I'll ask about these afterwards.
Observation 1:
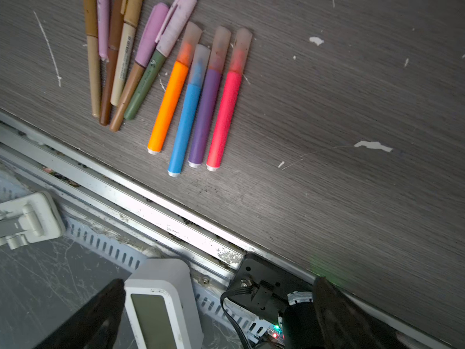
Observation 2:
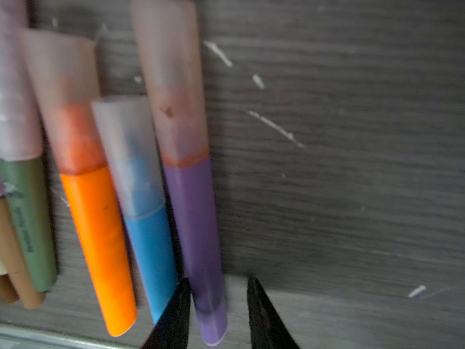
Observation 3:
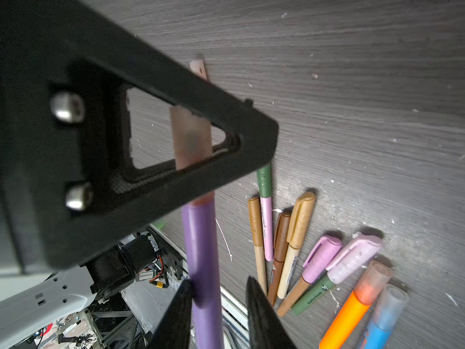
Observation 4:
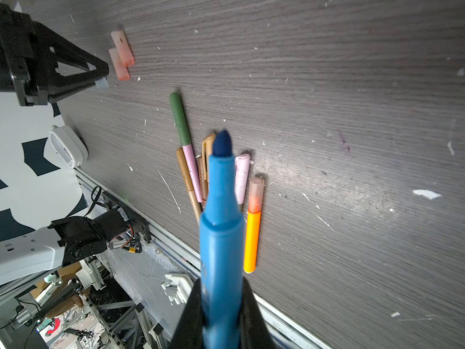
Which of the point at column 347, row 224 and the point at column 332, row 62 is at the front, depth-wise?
The point at column 332, row 62 is closer to the camera.
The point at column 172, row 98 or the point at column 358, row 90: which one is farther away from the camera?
The point at column 172, row 98 is further.
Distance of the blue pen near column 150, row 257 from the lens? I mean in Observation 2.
I'd estimate 74 mm.
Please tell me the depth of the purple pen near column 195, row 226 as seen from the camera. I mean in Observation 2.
That's 66 mm.
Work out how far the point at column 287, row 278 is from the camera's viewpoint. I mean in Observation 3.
That's 225 mm.
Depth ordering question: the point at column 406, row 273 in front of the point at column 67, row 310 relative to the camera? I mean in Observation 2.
yes
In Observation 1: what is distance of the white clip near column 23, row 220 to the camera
249 mm, roughly.
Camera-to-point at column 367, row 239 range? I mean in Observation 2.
80 mm, roughly.
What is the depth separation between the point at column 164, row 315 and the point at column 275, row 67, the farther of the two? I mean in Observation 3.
It's 112 mm farther away.
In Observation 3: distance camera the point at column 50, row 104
It's about 41 mm away.
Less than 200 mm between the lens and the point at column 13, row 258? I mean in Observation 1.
no
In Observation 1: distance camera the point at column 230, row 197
About 237 mm from the camera.
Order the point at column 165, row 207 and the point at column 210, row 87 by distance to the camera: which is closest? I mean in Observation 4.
That would be the point at column 210, row 87.
